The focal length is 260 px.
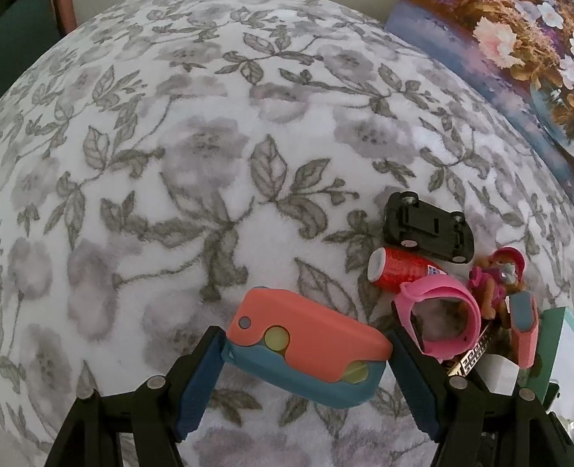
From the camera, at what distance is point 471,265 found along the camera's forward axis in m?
0.170

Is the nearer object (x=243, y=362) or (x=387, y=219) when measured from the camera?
(x=243, y=362)

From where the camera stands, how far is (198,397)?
7.1 cm

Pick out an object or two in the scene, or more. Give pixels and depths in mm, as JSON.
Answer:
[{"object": "flowered blanket", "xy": [177, 181], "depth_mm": 161}, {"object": "red can", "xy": [398, 267], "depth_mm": 140}]

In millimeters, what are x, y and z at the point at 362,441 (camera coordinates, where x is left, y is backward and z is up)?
(-45, -119, -127)

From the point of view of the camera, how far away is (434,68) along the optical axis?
0.888 ft

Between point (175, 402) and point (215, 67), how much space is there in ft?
0.839

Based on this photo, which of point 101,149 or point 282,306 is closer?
point 282,306

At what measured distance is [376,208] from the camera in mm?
174

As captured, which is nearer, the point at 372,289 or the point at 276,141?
the point at 372,289

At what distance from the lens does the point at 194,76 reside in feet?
0.649

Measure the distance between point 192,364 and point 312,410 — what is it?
0.087 metres

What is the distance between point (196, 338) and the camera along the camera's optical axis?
13.0 centimetres

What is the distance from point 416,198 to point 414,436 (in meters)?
0.162

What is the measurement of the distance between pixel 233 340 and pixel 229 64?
23.6 cm

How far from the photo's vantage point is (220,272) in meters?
0.145

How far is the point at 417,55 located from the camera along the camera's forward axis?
0.905 ft

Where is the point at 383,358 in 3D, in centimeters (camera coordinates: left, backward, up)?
(-4.1, -9.7, -5.3)
